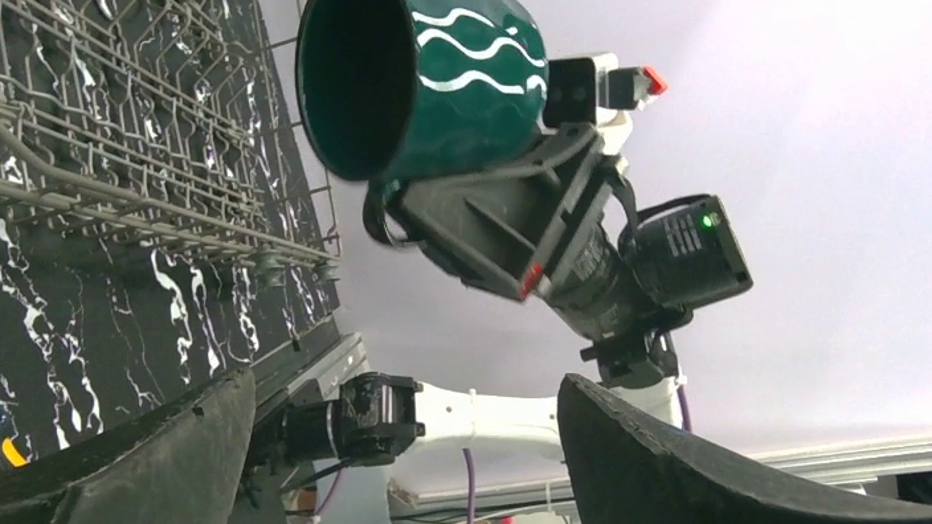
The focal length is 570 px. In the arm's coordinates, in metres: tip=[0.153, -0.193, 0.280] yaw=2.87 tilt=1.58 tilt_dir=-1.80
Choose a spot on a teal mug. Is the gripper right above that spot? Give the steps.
Teal mug: pixel (420, 61)
Where the gripper would land: left of the image
Offset right in the image ~ -0.028 m (measured in the arm's xy plane; from this camera angle, the point appears right of the landing spot)
Offset up in the image ~ 0.116 m
Image right, in the arm's axes = (cos(yaw), sin(yaw)) = (cos(2.87), sin(2.87)) = (-0.963, 0.268)
Image up, in the arm's axes = (-sin(yaw), cos(yaw)) = (-0.268, -0.963)
Move = offset right * image right + offset up * image up = -0.028 * (-0.963, 0.268) + 0.116 * (-0.268, -0.963) = (-0.004, -0.119) m
Goal = tip + move = (0.153, -0.193) + (-0.004, -0.119) = (0.149, -0.312) m
Distance to move = sqrt((-0.004)**2 + (-0.119)**2) = 0.119 m
Lined up (within 0.02 m)? 0.119 >= 0.02, so no
